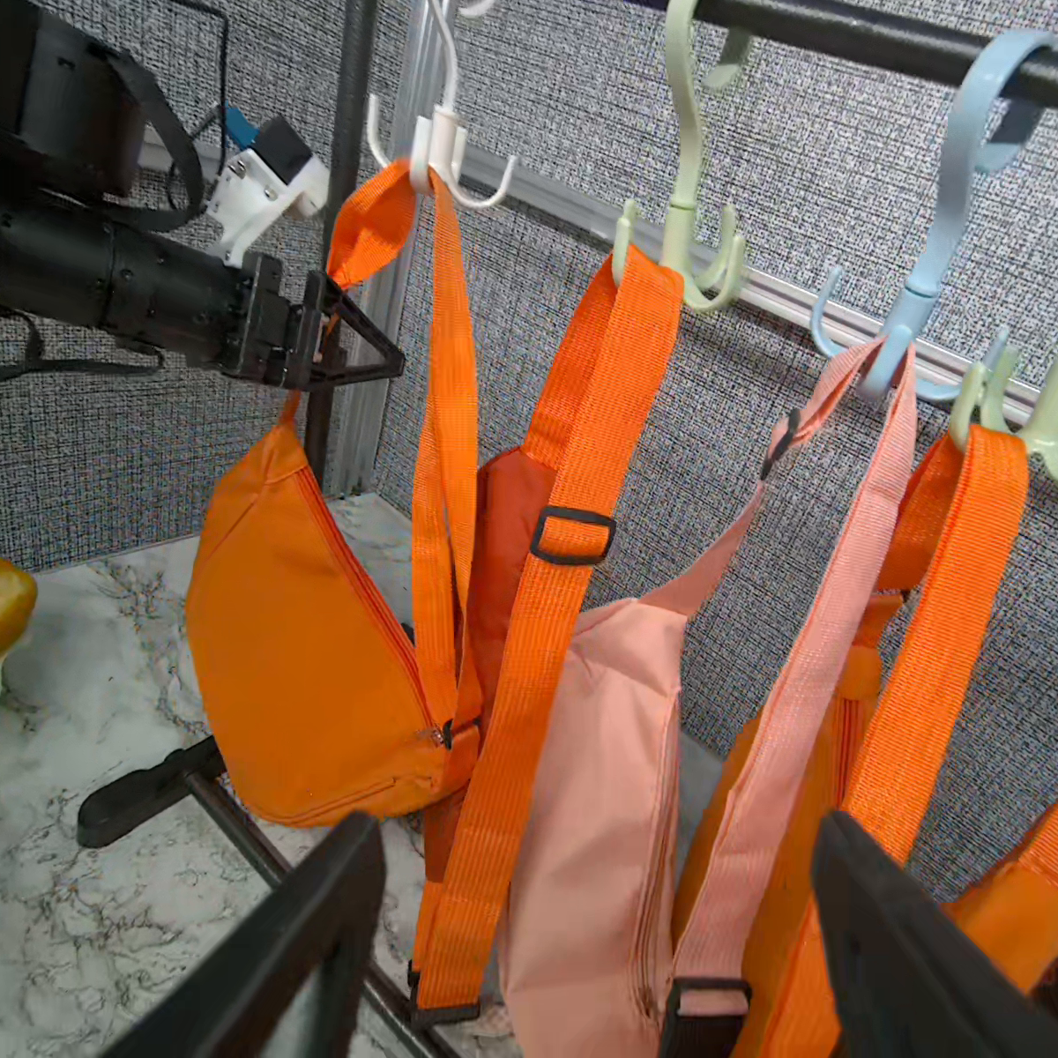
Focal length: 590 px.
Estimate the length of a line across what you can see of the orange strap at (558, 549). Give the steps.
Actual size: about 44.6 cm
Edges: (420, 1010), (646, 258)
Size in pixels = sqrt((646 - 420)^2 + (1010 - 258)^2) = 785 px
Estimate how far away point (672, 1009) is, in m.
0.296
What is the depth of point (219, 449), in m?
0.719
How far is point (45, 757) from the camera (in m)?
0.465
